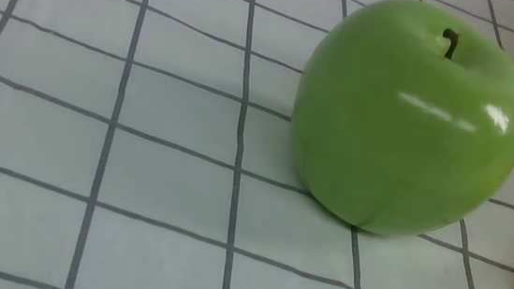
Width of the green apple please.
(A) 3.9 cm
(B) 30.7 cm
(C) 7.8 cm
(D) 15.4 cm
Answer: C
